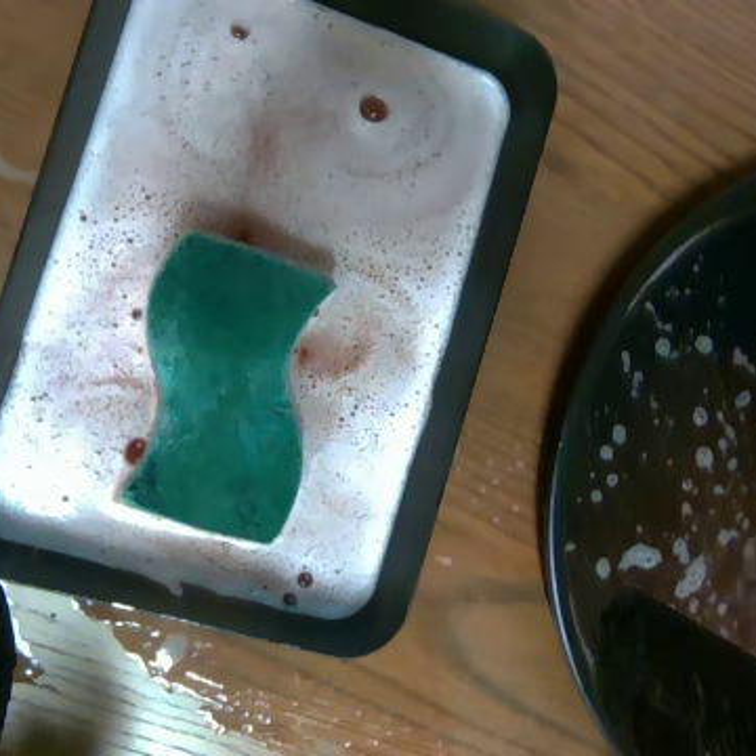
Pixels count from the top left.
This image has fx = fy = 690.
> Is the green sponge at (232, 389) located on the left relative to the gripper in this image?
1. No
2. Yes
2
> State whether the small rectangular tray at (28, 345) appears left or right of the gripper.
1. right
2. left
2
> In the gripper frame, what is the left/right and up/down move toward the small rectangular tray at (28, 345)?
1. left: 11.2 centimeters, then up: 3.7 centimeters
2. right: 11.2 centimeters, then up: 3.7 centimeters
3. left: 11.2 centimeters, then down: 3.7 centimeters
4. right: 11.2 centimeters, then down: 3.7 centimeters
3
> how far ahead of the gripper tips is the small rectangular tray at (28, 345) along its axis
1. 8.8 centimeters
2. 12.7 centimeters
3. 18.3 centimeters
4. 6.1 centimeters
3
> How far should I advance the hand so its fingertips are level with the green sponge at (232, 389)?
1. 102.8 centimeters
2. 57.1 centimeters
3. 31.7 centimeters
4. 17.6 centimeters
4
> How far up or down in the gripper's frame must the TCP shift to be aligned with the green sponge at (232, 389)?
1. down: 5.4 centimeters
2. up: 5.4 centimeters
1
